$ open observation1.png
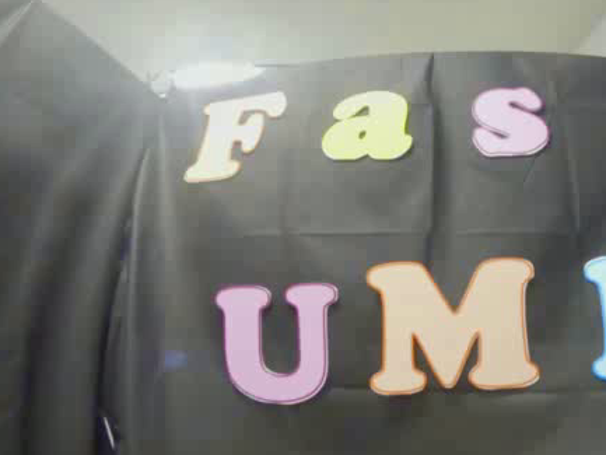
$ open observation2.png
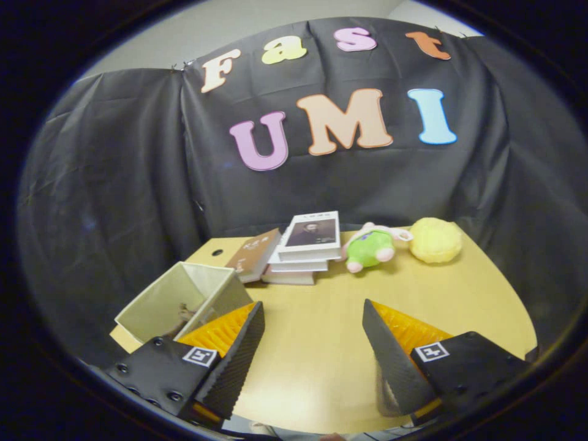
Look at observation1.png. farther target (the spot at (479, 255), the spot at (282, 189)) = spot at (282, 189)
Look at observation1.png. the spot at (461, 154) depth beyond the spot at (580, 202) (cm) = 15.5
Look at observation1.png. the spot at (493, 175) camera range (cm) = 104.2
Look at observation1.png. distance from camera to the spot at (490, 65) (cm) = 119.9
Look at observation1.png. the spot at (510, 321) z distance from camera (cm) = 87.4
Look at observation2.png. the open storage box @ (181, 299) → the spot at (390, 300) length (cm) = 52.3
